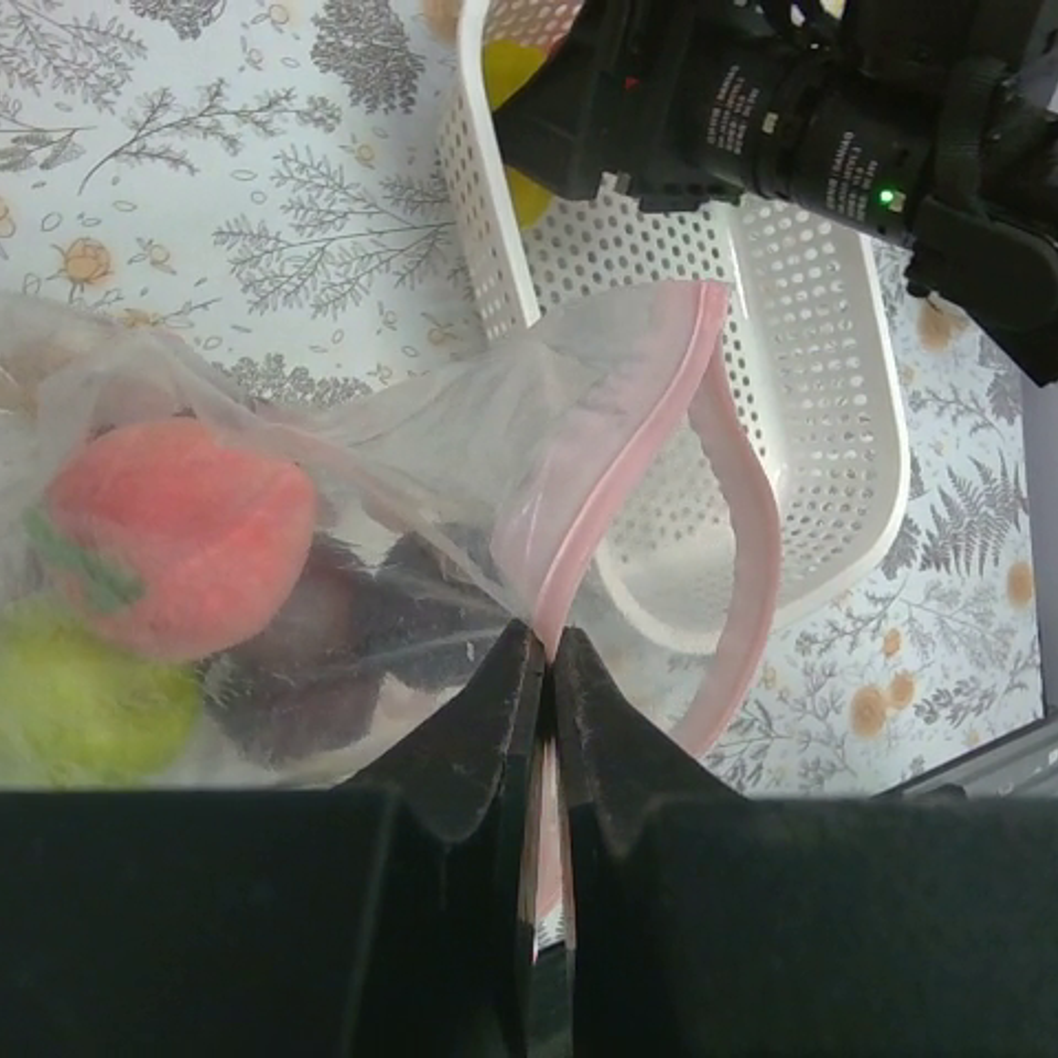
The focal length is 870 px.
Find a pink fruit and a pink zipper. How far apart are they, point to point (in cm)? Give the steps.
Pink fruit: pixel (177, 530), depth ~ 24.9 cm
Pink zipper: pixel (644, 430), depth ~ 15.5 cm
Gap in the image plane ~ 12.6 cm
Depth gap = 24.9 - 15.5 = 9.4 cm
Straight-line distance = sqrt(gap in the image plane**2 + depth gap**2) = sqrt(12.6**2 + 9.4**2) = 15.7 cm
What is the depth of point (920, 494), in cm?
66.6
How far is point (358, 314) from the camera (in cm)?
43.2
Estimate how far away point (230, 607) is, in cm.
26.0
